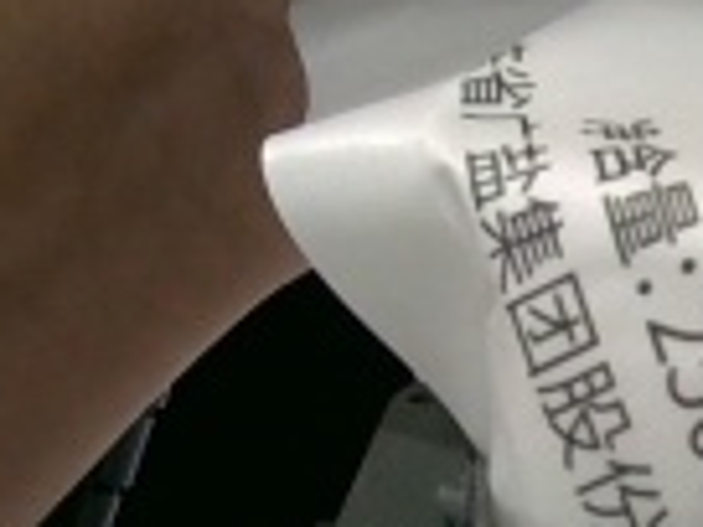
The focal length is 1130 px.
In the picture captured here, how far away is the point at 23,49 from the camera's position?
0.492 feet

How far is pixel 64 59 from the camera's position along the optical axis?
0.151 m

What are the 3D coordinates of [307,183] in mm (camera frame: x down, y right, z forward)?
(-6, -3, 85)

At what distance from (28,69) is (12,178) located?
0.014 m

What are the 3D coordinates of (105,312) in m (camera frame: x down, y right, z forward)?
(0.007, -0.032, 0.162)

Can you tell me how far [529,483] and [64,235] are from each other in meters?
0.098

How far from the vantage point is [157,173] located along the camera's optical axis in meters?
0.157

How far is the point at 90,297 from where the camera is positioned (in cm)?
16.1

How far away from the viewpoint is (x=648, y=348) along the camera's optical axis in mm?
70

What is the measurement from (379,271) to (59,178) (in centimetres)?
8.1

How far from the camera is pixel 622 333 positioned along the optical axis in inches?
2.79

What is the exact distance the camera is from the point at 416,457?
9.0cm

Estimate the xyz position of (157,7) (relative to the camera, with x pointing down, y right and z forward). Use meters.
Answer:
(-0.031, -0.022, 0.149)

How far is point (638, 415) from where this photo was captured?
2.75 inches

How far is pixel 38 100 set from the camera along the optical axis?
152 millimetres
